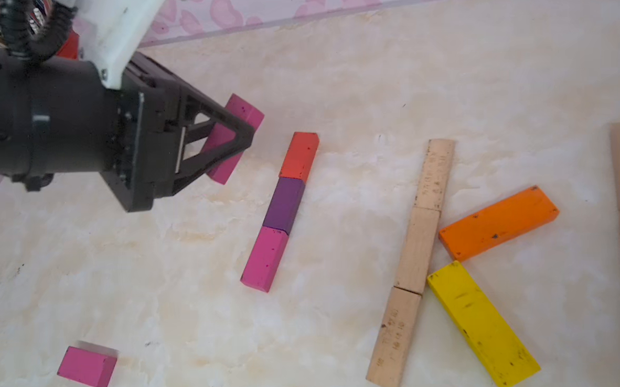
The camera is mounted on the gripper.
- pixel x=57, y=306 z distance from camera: 410 mm
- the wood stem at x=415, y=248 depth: 323 mm
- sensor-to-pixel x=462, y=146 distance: 381 mm
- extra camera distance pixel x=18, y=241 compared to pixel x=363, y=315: 169 mm
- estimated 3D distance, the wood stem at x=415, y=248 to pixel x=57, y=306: 428 mm
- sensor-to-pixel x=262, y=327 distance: 335 mm
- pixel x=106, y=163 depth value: 187 mm
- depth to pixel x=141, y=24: 175 mm
